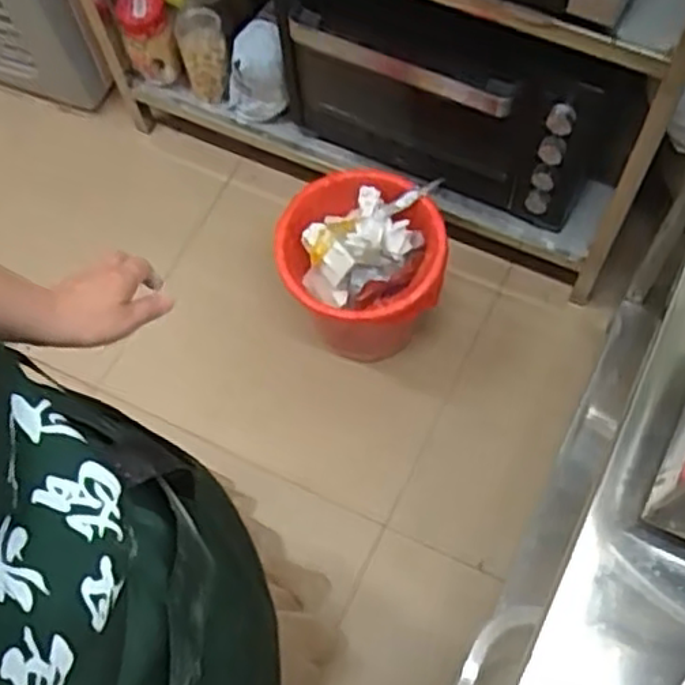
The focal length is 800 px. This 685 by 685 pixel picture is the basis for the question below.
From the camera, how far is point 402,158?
58.24 inches

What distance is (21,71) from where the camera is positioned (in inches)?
70.17

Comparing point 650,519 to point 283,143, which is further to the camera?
point 283,143

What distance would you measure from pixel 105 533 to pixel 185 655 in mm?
156

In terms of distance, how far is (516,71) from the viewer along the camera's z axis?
116.0 cm

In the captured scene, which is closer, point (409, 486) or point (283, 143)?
point (409, 486)

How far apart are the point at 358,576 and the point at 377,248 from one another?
567 millimetres

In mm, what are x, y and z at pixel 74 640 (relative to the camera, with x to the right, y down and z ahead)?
(-113, 126, 330)

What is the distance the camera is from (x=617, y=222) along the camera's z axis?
1.363 metres

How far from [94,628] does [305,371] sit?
1.207 meters

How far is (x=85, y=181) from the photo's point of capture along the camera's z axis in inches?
74.93

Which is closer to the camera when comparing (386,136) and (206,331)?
(386,136)

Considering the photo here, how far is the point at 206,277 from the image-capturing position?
1.736 m

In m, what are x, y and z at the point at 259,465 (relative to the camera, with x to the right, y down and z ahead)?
(-0.153, 0.230, 1.471)

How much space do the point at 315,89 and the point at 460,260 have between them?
0.432 m

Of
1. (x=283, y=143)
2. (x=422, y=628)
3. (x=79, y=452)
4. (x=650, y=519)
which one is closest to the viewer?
(x=79, y=452)

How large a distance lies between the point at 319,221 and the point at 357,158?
0.254 meters

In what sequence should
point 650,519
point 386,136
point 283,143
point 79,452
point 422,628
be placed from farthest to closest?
point 283,143
point 386,136
point 422,628
point 650,519
point 79,452

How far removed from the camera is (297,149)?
1.593m

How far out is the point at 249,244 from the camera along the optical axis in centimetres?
168.4

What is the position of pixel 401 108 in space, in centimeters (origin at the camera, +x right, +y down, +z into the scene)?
(9.7, -37.6, 134.9)

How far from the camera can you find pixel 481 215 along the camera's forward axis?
1510 mm

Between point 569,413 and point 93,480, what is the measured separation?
42.16 inches
